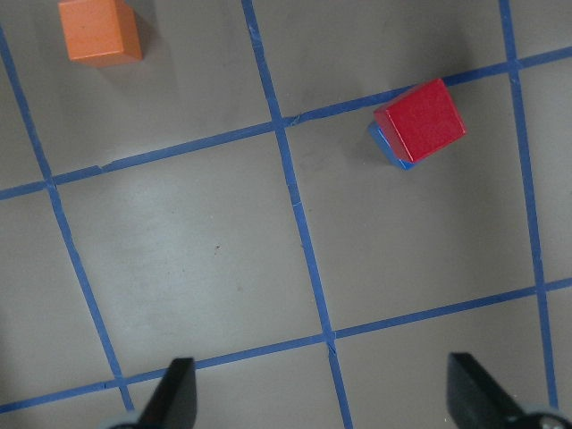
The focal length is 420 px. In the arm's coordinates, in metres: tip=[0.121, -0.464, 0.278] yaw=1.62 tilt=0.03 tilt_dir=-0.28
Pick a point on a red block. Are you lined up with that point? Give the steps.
Red block: pixel (420, 121)
Going straight down, the gripper lands at: (302, 231)
Error right in the image ≈ 0.094 m
Error up in the image ≈ 0.104 m
Image right, in the arm's axes = (cos(yaw), sin(yaw)) = (cos(1.62), sin(1.62)) = (-0.049, 0.999)
Image up, in the arm's axes = (-sin(yaw), cos(yaw)) = (-0.999, -0.049)
Move = error right × image right + error up × image up = 0.094 × (-0.049, 0.999) + 0.104 × (-0.999, -0.049) = (-0.109, 0.089) m
New position = tip + move = (0.121, -0.464) + (-0.109, 0.089) = (0.012, -0.375) m
Length of the move = √((-0.109)² + 0.089²) = 0.141 m
Lined up (within 0.02 m)? 0.141 ≥ 0.02, so no
